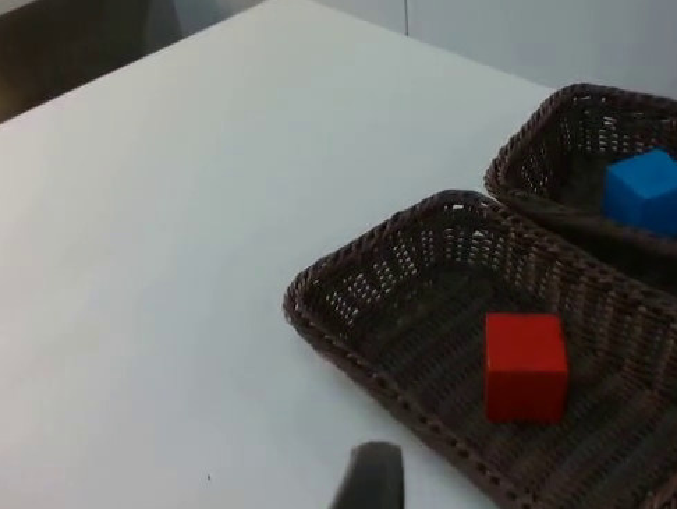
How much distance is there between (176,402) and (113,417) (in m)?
0.044

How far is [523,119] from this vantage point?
0.853 metres

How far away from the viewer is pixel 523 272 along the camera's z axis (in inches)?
24.82

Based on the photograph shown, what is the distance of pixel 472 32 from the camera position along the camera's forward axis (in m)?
0.931

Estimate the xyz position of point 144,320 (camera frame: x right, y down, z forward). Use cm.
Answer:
(-15.3, 5.2, 68.0)

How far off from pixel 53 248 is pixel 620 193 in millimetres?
482

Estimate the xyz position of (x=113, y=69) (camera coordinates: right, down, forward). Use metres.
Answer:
(-0.415, -0.343, 1.608)

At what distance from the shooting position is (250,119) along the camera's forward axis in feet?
2.951

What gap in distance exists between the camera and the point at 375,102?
90.1cm

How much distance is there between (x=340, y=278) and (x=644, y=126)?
312 millimetres

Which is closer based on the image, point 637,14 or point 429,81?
point 637,14

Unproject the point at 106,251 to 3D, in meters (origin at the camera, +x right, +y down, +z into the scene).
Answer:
(-0.201, -0.002, 0.751)

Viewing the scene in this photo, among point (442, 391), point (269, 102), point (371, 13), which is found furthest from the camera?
point (371, 13)

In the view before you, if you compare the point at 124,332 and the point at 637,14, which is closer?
the point at 124,332

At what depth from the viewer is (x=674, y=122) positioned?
0.713 metres

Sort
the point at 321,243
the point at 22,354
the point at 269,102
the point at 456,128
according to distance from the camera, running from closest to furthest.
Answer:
the point at 22,354 < the point at 321,243 < the point at 456,128 < the point at 269,102

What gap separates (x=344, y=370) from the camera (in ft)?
1.779

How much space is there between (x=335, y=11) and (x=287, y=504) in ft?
2.336

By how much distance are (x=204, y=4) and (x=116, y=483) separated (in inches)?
35.89

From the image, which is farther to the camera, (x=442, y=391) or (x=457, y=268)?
(x=457, y=268)

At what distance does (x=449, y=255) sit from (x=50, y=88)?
1.134 m

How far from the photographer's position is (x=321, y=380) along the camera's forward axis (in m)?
0.613

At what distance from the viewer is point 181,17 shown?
4.490ft
